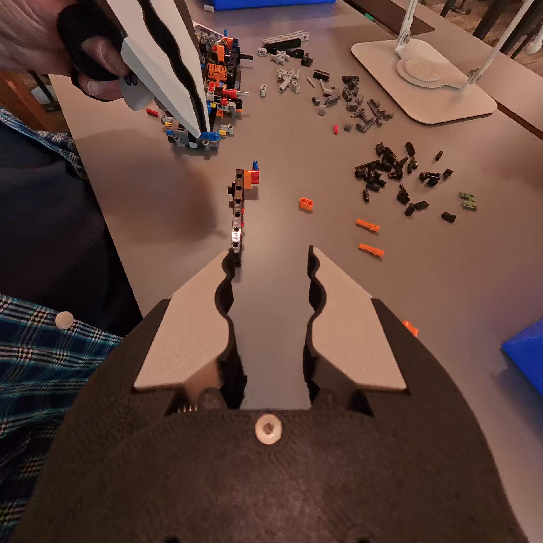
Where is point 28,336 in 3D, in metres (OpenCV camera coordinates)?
(-0.145, 0.039, 0.136)

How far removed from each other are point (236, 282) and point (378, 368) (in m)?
0.16

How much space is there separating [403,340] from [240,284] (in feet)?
0.50

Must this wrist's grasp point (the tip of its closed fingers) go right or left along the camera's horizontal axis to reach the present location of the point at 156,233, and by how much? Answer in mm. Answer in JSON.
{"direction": "left", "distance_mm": 113}

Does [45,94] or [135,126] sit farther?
[45,94]

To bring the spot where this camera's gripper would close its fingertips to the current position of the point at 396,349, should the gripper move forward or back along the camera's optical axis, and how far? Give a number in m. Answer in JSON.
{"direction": "back", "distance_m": 0.081}

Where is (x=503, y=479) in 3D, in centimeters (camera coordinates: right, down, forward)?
(16.6, 14.9, 16.3)

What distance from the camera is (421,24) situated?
0.47 metres

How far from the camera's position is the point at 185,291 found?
0.311 feet

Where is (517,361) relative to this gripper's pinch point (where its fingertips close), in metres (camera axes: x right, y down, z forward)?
(0.204, 0.090, 0.037)

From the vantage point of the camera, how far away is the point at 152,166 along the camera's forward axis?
0.26m

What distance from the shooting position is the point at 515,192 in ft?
0.94

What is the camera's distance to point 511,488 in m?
0.16

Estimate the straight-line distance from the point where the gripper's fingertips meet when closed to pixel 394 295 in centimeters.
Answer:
13.8

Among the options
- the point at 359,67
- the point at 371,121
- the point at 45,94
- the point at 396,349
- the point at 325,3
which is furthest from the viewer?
the point at 45,94

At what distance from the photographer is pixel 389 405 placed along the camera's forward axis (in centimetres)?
5.8

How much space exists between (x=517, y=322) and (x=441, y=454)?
0.839 ft

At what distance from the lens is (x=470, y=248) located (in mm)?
247

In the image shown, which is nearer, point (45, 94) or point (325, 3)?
point (325, 3)

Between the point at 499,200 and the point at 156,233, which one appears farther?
the point at 499,200

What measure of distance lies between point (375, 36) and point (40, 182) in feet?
1.94

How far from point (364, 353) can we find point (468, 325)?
20.8cm

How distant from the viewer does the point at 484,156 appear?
0.31 m

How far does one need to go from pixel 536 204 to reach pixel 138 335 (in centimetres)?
43.9

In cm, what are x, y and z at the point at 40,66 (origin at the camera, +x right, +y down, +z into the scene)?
(-20.2, -18.0, 20.0)

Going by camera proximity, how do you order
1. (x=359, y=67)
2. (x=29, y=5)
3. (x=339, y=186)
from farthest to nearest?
(x=359, y=67)
(x=339, y=186)
(x=29, y=5)

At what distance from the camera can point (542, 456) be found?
6.72 inches
